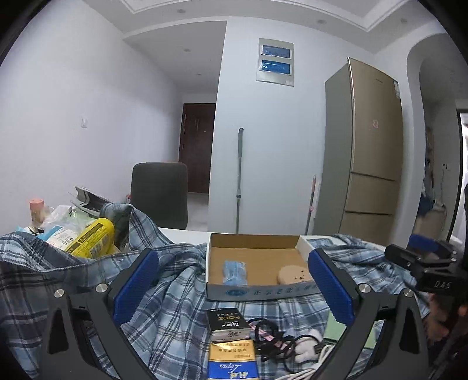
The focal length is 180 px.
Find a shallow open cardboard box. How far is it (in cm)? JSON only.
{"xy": [254, 292], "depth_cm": 26.0}
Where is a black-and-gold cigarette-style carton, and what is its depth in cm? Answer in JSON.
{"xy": [230, 324], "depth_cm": 17.7}
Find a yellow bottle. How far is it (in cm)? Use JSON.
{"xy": [92, 237], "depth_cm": 20.3}
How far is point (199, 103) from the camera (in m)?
3.795
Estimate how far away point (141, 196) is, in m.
0.975
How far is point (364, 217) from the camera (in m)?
0.972
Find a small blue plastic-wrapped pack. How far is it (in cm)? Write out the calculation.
Location: (235, 272)
Opposite edges: (222, 272), (246, 273)
Apparent span = sqrt((246 - 222)**2 + (273 - 272)**2) = 24 px
Actual span ~ 4.3 cm
Distance from the camera = focal length * actual span / apparent span = 180 * 4.3 / 24 = 32.2 cm
